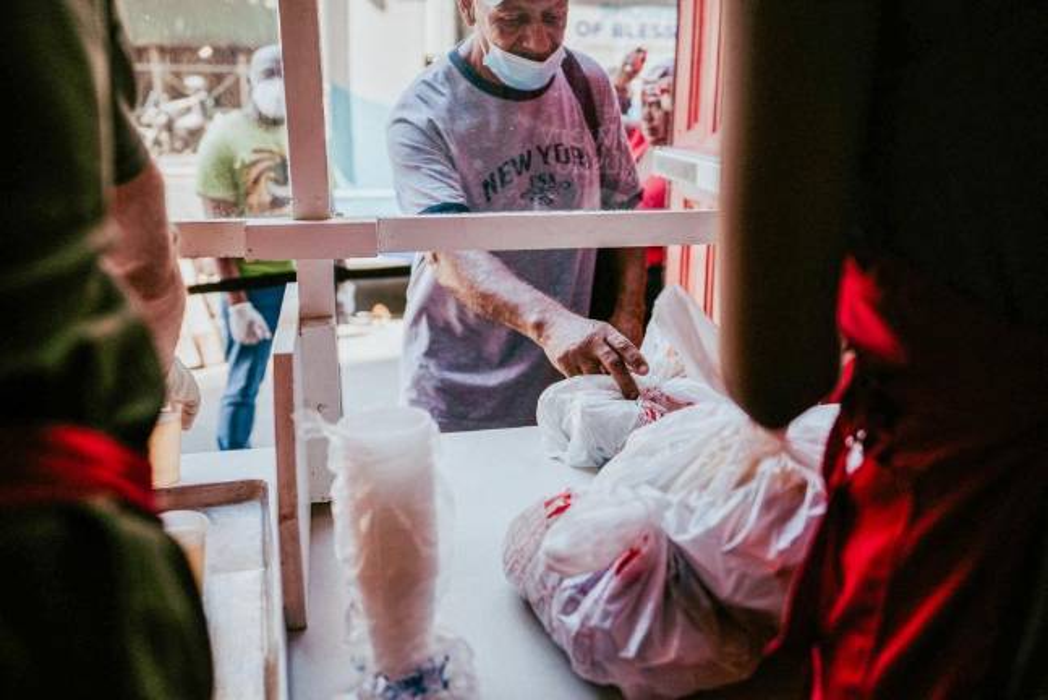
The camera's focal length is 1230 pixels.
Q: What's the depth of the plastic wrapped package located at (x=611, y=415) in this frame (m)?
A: 2.17 metres
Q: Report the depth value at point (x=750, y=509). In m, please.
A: 1.82 metres
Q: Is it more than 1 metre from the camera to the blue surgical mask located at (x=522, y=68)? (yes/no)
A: Yes
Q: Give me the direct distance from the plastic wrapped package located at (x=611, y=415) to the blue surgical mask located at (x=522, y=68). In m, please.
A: 0.86 metres
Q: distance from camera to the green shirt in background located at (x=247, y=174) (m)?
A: 4.04 metres
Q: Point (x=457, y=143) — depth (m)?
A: 2.63 metres
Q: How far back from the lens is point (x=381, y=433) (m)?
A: 1.64 metres
